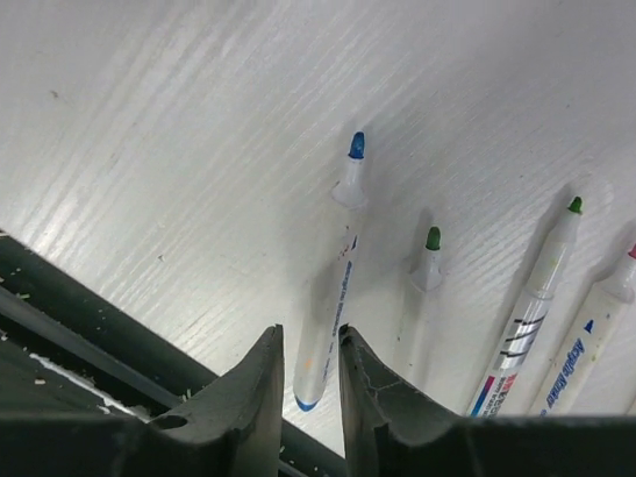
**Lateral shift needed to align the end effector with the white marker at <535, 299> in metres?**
right by 0.073

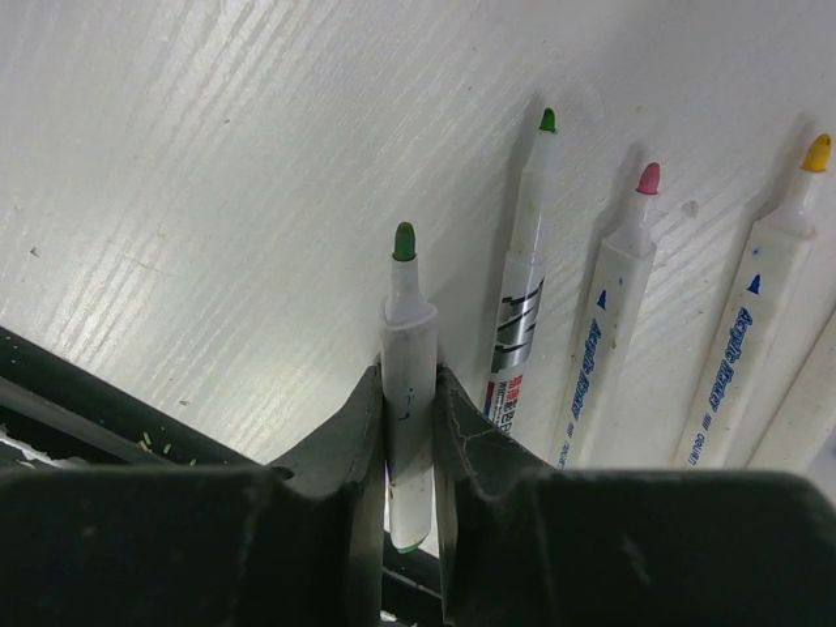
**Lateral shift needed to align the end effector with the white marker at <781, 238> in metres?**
right by 0.083

